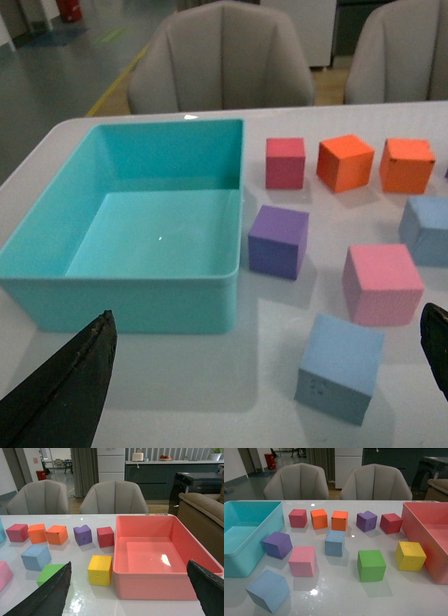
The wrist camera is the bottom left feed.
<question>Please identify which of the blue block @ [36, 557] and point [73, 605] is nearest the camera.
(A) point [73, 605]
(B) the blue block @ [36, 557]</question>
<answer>(A)</answer>
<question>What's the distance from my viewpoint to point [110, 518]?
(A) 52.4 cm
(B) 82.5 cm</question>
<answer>(B)</answer>
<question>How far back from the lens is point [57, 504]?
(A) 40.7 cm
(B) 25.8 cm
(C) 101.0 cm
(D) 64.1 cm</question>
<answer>(C)</answer>
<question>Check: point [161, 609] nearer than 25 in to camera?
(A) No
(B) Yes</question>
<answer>(B)</answer>
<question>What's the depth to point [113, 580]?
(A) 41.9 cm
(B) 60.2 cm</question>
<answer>(A)</answer>
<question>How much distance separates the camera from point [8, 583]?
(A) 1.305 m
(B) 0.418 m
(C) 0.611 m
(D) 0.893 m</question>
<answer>(B)</answer>
